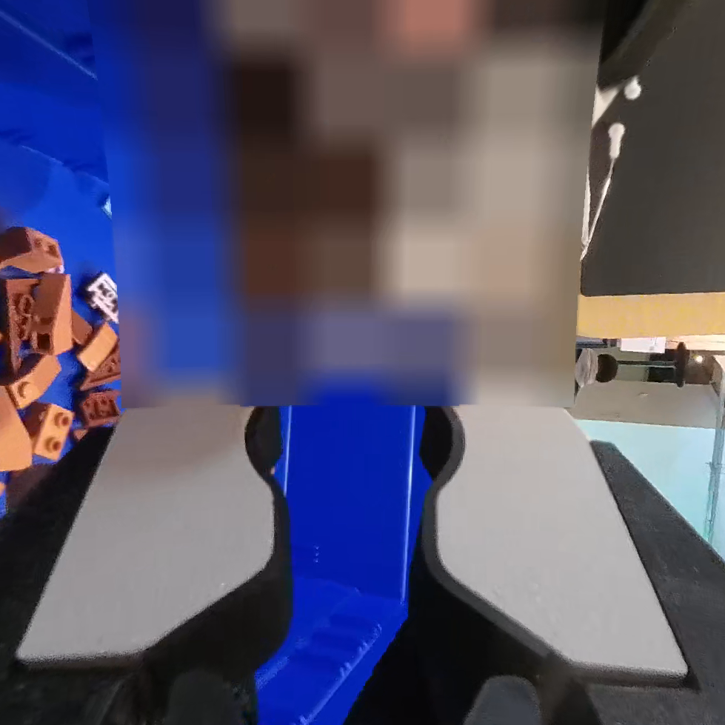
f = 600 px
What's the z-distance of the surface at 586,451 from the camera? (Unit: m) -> 0.093
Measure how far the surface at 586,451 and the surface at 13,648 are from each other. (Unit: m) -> 0.079
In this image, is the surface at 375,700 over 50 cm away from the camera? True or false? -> False.
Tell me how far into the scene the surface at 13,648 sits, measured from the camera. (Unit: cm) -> 6.2
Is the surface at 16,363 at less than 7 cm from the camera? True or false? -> False.
